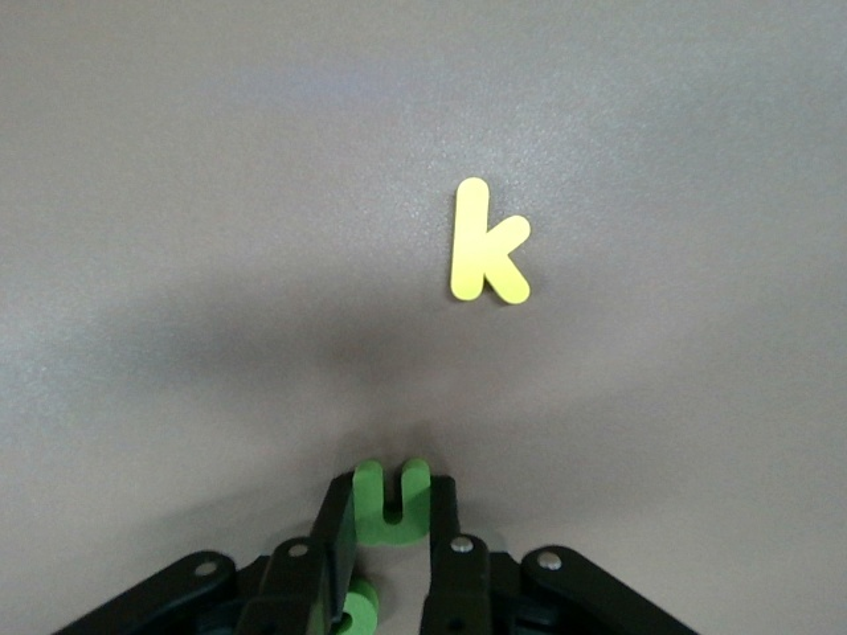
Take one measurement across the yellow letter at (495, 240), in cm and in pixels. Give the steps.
Real span ≈ 1.9 cm
Endpoints: (455, 238), (522, 242)
Apparent span = √((522 - 455)² + (242 - 238)²) = 67 px
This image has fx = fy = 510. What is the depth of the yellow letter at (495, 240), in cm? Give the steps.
Depth = focal length · real span / apparent span = 510 · 1.9 / 67 = 14.5 cm
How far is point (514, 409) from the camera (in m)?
0.154
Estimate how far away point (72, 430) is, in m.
0.152
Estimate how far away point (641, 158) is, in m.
0.146
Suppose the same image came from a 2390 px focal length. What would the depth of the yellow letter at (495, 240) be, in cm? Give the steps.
Depth = focal length · real span / apparent span = 2390 · 1.9 / 67 = 67.8 cm
